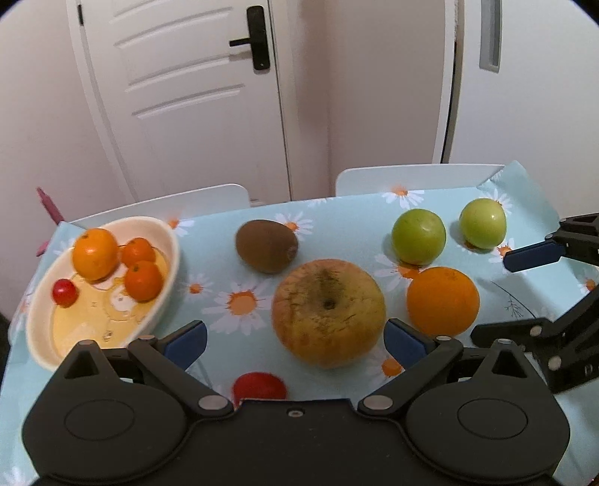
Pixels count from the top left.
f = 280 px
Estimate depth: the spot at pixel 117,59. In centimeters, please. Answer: 72.5 centimeters.
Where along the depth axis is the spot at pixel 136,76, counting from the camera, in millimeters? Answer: 804 millimeters.
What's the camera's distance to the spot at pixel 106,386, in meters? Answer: 0.057 meters.
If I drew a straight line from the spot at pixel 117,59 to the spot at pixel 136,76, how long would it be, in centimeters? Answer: 13.0 centimeters.
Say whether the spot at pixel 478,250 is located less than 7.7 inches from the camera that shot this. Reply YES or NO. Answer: NO.
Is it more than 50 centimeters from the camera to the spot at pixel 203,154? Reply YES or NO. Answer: YES.
